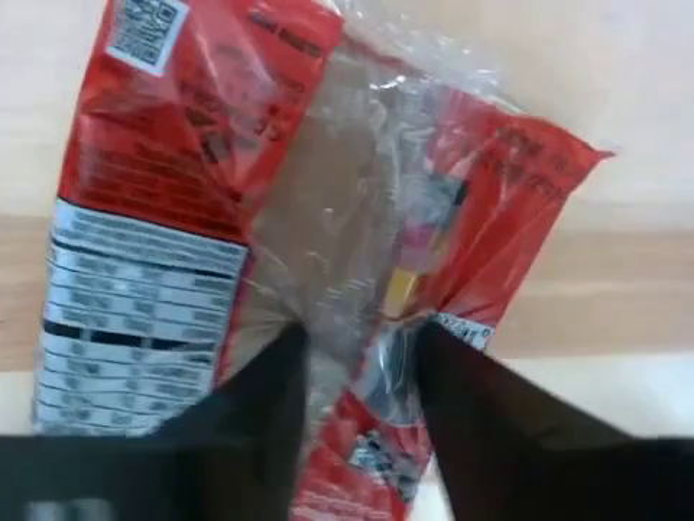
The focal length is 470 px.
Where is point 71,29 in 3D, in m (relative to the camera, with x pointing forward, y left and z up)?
(0.080, 0.049, 0.041)

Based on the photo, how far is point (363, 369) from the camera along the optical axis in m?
0.107

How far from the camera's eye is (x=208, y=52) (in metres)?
0.082

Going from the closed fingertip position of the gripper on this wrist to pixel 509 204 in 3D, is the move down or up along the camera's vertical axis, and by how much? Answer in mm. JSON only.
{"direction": "up", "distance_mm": 31}

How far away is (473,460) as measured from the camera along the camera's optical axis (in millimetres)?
76

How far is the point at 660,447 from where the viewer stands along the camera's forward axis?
0.042m

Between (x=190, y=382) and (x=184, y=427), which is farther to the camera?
(x=190, y=382)

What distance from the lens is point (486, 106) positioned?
9.9 centimetres

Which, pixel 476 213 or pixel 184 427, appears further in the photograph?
pixel 476 213

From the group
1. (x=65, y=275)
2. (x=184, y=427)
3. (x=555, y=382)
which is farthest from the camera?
(x=555, y=382)

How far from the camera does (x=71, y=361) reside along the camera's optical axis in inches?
3.59

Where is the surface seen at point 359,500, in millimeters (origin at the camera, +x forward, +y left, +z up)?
(115, -3, -59)

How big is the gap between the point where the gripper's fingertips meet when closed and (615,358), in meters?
0.068

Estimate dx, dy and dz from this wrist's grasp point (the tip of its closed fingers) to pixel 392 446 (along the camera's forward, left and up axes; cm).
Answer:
(0.3, -0.9, -2.5)

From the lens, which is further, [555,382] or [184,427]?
[555,382]

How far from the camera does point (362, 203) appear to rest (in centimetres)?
9.8

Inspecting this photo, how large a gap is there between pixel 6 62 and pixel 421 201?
3.23 inches

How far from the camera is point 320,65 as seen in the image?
88 mm

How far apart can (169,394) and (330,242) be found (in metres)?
0.048

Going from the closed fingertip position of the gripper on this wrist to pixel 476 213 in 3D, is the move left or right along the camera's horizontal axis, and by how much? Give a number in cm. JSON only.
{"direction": "right", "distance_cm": 2.5}

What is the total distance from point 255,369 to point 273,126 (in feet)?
0.148

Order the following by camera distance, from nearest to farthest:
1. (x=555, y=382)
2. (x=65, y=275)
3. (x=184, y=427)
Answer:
(x=184, y=427), (x=65, y=275), (x=555, y=382)

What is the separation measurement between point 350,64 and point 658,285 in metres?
0.092

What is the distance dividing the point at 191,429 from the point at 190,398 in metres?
0.044

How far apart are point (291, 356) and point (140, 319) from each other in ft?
0.107

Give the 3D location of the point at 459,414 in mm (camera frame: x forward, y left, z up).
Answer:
(81, -19, -26)

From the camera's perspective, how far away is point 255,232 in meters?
0.095
